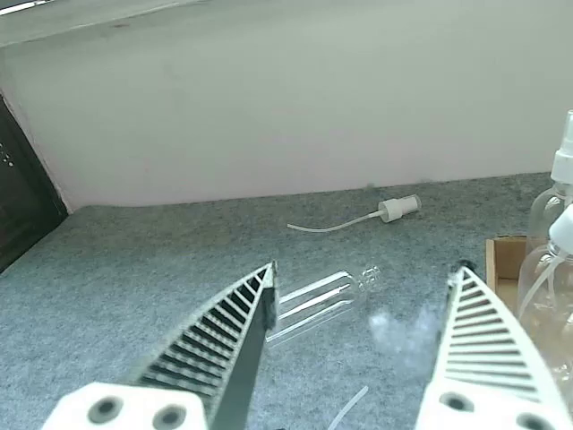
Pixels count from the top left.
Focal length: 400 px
Out of the table at pixel [135, 270] and pixel [47, 133], closest to the camera is the table at pixel [135, 270].
The camera sees pixel [159, 14] at a depth of 0.434 m.
In the depth comparison of pixel [16, 382] and pixel [58, 170], the closer one is pixel [16, 382].
The segment joining the bare bottle at pixel [313, 304] and the table at pixel [135, 270] has a length of 0.216 m.
Seen from the camera, pixel [347, 322] lies at a depth of 0.326 m.
Measured from the camera, the bare bottle at pixel [313, 304] is 0.351 m away.
Pixel [489, 44] is at a depth of 0.392 m.
